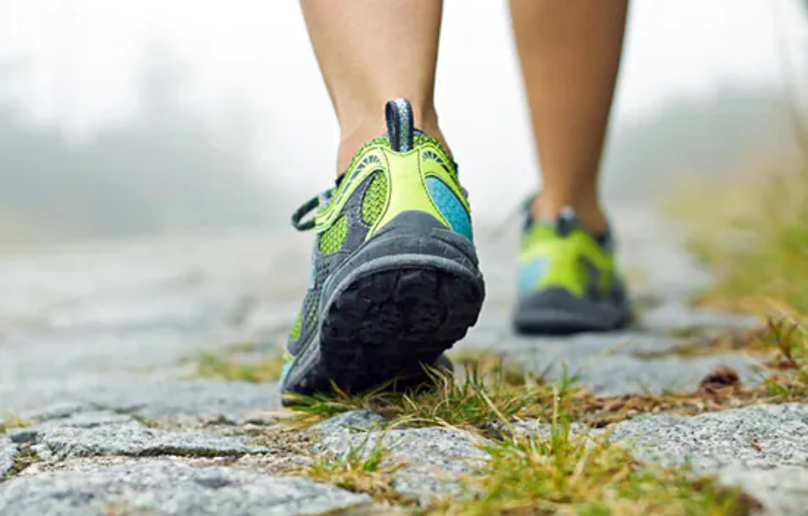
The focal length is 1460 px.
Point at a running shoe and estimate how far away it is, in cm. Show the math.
Location: (384, 269)
Endpoints: (348, 390), (407, 102)
Apparent size = sqrt((407 - 348)^2 + (390 - 102)^2) = 294 px
Physical size ≈ 18.0 cm
Distance from the camera = focal length * physical size / apparent size = 1460 * 18.0 / 294 = 89.4 cm
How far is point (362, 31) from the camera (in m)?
0.958
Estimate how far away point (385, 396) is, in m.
0.956
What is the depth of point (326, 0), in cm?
97.4
